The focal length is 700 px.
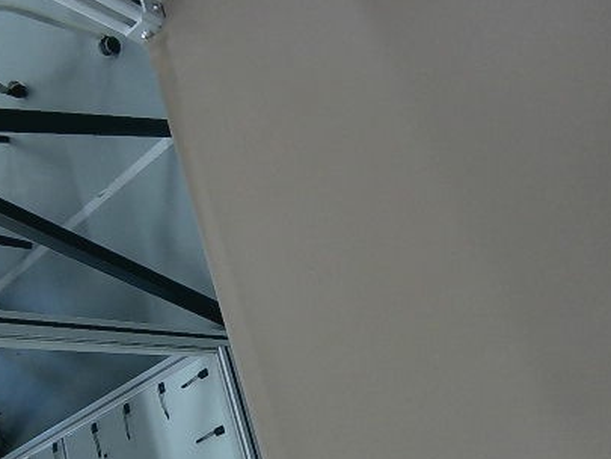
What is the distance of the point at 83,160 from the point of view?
224.2 cm

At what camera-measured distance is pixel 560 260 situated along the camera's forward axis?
0.439 m

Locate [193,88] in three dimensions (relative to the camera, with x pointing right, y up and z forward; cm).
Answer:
(-10.4, 13.1, 66.3)

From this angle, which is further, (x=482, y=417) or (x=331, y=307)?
(x=331, y=307)

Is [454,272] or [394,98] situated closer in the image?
[454,272]

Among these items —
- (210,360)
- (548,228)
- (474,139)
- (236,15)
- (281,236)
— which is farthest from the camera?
(210,360)

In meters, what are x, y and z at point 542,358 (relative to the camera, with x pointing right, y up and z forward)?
(0.147, -0.080, 0.434)

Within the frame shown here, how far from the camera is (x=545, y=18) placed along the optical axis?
478mm

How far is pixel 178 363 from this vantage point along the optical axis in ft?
5.535

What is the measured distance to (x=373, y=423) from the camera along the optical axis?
0.491 metres

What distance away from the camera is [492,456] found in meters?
0.441

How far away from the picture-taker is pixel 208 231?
61.7 centimetres

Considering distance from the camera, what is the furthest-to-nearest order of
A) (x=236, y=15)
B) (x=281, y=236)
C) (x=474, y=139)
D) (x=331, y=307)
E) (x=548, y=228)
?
(x=236, y=15) → (x=281, y=236) → (x=331, y=307) → (x=474, y=139) → (x=548, y=228)

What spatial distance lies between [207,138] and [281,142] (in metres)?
0.086

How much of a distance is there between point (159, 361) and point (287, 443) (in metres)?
1.326

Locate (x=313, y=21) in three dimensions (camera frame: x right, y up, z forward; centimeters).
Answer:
(0.6, 17.1, 59.5)

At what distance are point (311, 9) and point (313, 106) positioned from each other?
85 mm

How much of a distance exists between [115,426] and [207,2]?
4.501 feet

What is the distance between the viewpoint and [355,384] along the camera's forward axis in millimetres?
505

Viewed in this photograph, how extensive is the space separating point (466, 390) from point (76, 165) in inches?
79.46

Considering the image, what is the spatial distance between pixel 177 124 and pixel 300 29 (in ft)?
0.496

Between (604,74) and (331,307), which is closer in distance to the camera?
(604,74)

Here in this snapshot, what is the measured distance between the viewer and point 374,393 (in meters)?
0.494
